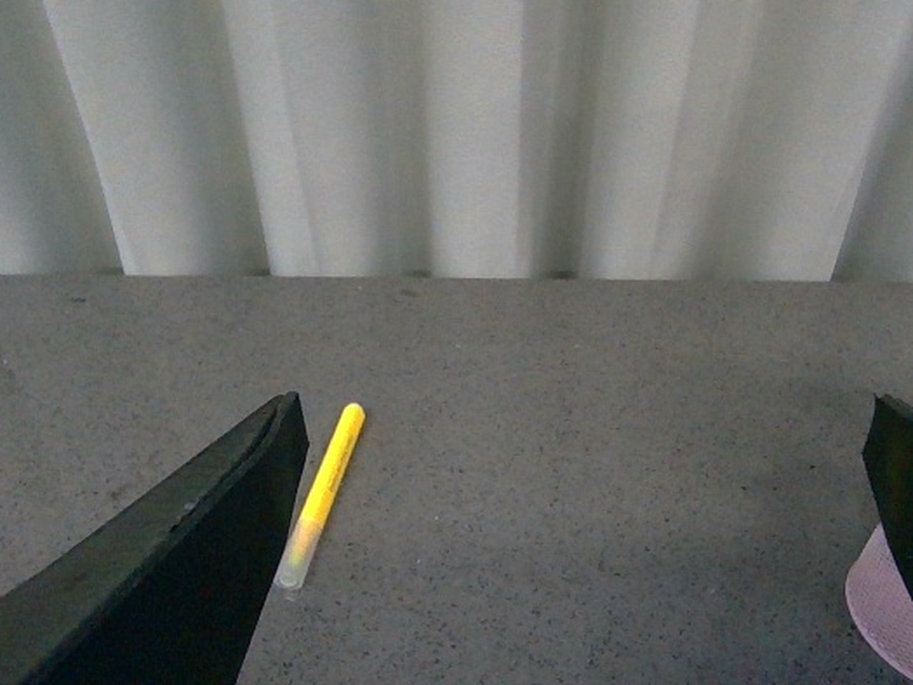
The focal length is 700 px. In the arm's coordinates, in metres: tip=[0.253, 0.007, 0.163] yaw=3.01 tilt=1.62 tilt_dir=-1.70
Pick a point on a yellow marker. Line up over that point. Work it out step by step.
Yellow marker: pixel (322, 492)
Where the gripper would land: below the picture
Gap right in the picture: about -0.118 m
Gap up in the picture: about 0.226 m
Picture right, in the arm's axes = (cos(yaw), sin(yaw)) = (cos(3.01), sin(3.01)) = (-0.991, 0.131)
Picture up, in the arm's axes = (-sin(yaw), cos(yaw)) = (-0.131, -0.991)
Move = gap right * picture right + gap up * picture up = -0.118 * (-0.991, 0.131) + 0.226 * (-0.131, -0.991) = (0.087, -0.239) m
New position = tip + move = (0.253, 0.007) + (0.087, -0.239) = (0.340, -0.232) m
Distance to move = sqrt(0.087^2 + (-0.239)^2) = 0.254 m
Lined up before moving (within 0.02 m)? 0.254 >= 0.02, so no
